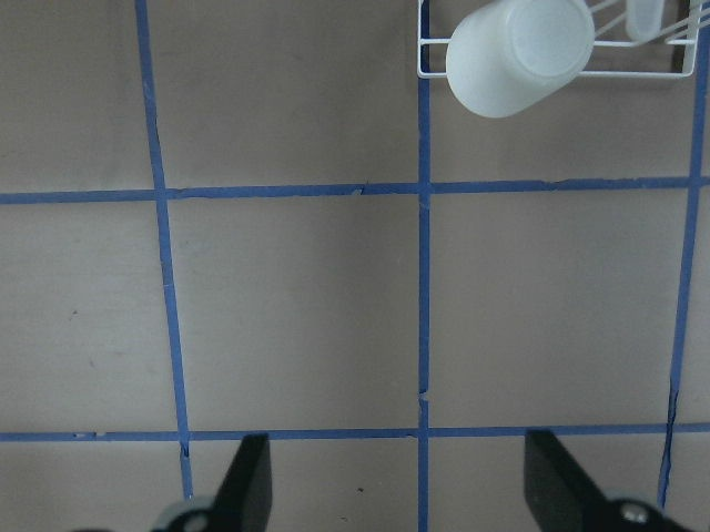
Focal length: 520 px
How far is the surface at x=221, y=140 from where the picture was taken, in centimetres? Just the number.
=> 46
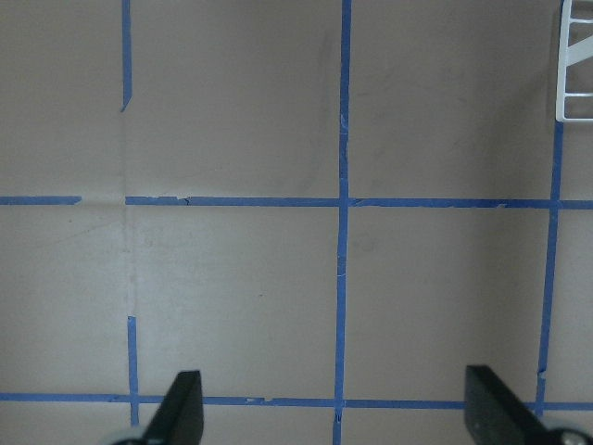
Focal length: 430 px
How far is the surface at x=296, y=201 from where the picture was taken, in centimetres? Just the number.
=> 49
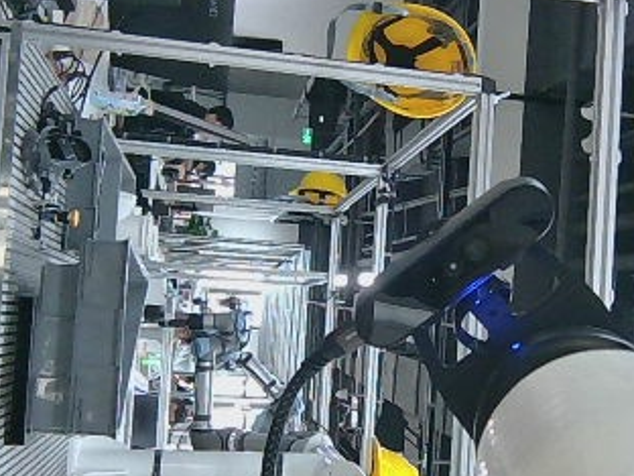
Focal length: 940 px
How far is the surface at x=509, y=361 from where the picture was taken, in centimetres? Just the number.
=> 32
